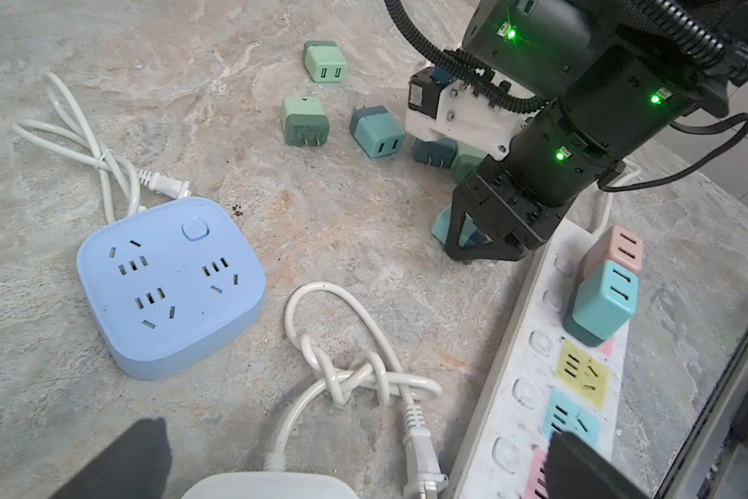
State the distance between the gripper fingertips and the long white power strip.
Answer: 24.9 centimeters.
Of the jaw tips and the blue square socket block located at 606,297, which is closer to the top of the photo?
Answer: The blue square socket block located at 606,297.
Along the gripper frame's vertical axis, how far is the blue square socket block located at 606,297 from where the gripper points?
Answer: Down by 10.3 centimeters.
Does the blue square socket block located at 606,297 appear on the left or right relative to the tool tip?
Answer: Right.
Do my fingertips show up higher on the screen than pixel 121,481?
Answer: Yes.
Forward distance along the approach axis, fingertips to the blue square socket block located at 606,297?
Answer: 16.8 centimeters.
